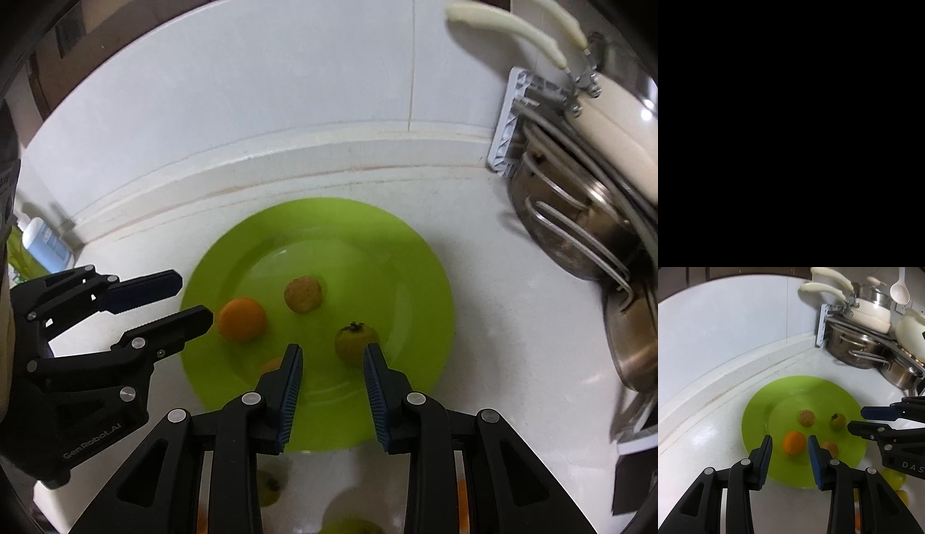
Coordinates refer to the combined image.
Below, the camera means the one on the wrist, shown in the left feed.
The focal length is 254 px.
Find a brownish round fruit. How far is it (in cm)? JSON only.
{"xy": [303, 294], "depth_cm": 18.2}
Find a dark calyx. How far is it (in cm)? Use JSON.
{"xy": [354, 326], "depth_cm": 16.3}
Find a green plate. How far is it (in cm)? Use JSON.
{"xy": [412, 263], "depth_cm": 20.2}
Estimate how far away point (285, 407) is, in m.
0.078
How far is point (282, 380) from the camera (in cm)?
9.1
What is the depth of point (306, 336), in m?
0.188
